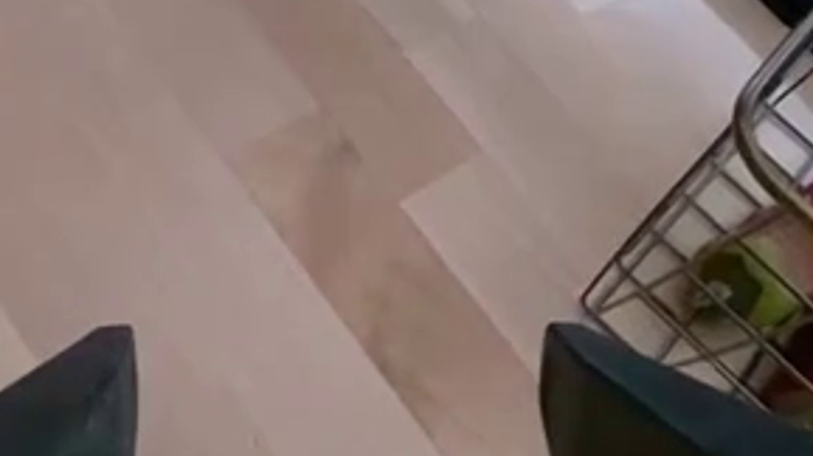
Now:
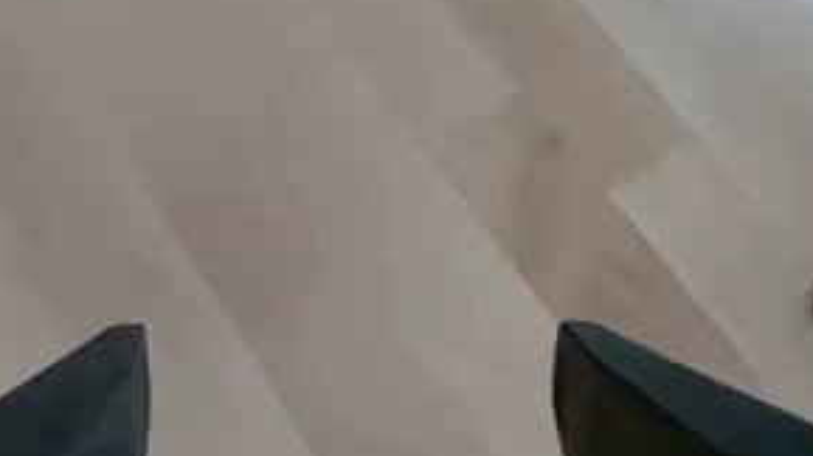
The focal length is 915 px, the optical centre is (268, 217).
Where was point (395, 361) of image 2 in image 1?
[187, 370]
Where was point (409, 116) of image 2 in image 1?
[207, 127]
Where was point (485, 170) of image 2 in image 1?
[281, 180]
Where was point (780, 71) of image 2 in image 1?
[557, 90]
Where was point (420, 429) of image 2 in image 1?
[211, 436]
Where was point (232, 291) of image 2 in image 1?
[21, 302]
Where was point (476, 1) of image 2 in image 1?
[277, 16]
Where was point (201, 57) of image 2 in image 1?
out of view
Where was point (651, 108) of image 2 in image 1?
[439, 122]
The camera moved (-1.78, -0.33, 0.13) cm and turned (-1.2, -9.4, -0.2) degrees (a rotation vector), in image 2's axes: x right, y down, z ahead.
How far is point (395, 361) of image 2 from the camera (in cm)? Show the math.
In image 1: (187, 370)
Lens distortion: small
Corrected for the turn = (187, 370) rotated by (1.2, 9.4, 0.2) degrees = (337, 350)
Parallax in x = 337 - 395 = -58 px
Pixels from centre = 337 - 268 = 69 px
Depth = (focal length * move right - pixels from centre * move ahead) / parallax = (915 * (-1.78) - 69 * 0.13) / (-58) = (-1628.7 - 8.97) / (-58) = -1637.67 / (-58) = 28.2 cm
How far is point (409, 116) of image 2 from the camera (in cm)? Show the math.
In image 1: (207, 127)
Lens distortion: small
Corrected for the turn = (207, 127) rotated by (1.2, 9.4, 0.2) degrees = (358, 107)
Parallax in x = 358 - 409 = -51 px
Pixels from centre = 358 - 268 = 90 px
Depth = (focal length * move right - pixels from centre * move ahead) / parallax = (915 * (-1.78) - 90 * 0.13) / (-51) = (-1628.7 - 11.7) / (-51) = -1640.4 / (-51) = 32.2 cm
